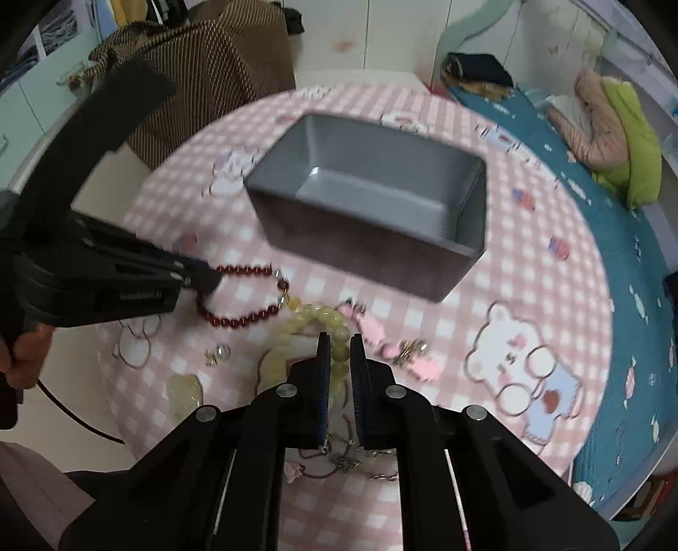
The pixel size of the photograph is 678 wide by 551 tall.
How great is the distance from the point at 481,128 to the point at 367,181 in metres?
0.216

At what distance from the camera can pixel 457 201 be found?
0.660 ft

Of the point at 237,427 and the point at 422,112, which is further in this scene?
the point at 422,112

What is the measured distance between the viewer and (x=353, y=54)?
96.8cm

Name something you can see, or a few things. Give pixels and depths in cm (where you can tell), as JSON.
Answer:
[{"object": "pale green jade pendant", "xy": [184, 388], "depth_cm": 15.1}, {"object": "bed", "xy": [625, 282]}, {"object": "silver chain", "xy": [352, 462]}, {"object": "small earring", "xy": [218, 354], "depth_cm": 16.3}, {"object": "brown-draped chair", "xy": [204, 67]}]

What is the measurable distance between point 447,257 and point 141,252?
0.607ft

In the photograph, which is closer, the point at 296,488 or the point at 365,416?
the point at 365,416

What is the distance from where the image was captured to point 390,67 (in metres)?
1.031

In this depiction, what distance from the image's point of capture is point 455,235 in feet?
0.652

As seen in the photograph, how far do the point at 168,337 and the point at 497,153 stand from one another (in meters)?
0.398

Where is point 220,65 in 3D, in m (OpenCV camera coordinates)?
(-0.283, -0.507, 0.427)

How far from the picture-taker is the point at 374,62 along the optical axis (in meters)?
1.005

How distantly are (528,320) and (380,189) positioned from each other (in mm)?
170

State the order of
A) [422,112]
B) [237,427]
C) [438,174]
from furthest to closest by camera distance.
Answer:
1. [422,112]
2. [438,174]
3. [237,427]

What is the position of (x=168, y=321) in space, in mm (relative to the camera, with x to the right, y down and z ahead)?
(-134, 36, 173)

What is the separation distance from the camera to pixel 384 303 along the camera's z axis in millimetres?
179

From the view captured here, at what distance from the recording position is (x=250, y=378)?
0.514ft

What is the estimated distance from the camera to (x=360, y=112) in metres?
0.288
